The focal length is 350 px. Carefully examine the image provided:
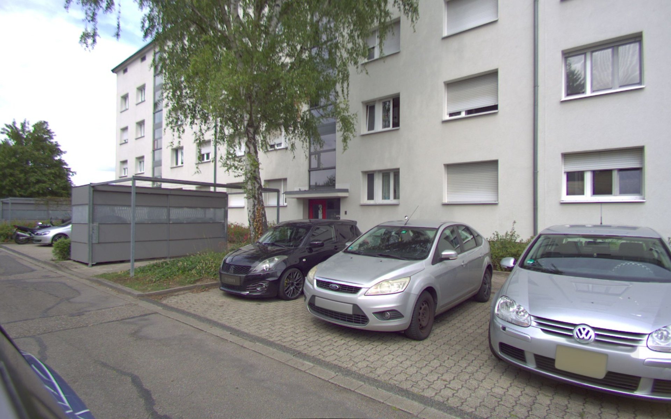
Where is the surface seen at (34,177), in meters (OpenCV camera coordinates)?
(-19.93, -1.99, 23.50)

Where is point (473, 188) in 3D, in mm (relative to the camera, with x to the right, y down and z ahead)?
(4661, -650, 11389)

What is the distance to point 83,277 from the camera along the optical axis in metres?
8.50

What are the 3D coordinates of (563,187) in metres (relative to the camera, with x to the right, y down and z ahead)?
(6.42, -0.57, 9.60)

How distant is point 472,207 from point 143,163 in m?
25.7

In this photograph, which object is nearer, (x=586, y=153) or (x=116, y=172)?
(x=586, y=153)

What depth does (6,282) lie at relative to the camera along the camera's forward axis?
7.82 metres

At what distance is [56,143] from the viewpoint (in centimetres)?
2756

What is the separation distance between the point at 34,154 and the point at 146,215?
63.5 feet

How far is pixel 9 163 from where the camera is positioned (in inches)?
898

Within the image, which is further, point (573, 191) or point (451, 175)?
point (451, 175)

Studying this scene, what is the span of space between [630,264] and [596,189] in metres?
6.13

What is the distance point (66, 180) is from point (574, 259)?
31709mm

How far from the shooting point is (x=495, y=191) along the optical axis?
35.9ft

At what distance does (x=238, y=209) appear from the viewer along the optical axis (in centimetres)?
1907

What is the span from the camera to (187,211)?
12.1m

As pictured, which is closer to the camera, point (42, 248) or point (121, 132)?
point (42, 248)

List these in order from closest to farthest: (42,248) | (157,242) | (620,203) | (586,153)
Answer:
(620,203), (586,153), (157,242), (42,248)

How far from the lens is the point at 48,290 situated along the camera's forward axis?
7.02 meters

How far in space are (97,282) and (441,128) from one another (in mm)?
10686

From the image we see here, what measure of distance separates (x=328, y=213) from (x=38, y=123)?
24671 millimetres

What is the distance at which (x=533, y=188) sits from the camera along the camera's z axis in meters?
10.0

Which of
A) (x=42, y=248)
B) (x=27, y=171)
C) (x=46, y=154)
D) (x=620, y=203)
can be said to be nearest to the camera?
(x=620, y=203)
